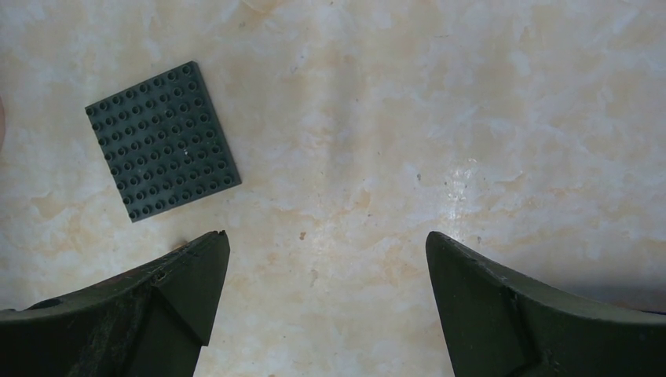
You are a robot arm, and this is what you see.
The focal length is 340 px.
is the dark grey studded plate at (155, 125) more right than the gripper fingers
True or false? False.
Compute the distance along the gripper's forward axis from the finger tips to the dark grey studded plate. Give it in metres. 0.189
